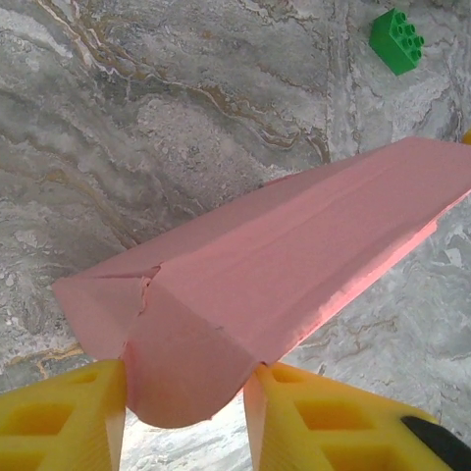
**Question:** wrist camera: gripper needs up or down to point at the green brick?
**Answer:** Up.

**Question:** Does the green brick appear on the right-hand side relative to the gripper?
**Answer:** Yes.

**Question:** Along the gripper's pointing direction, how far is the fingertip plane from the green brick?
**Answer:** 31.1 centimeters.

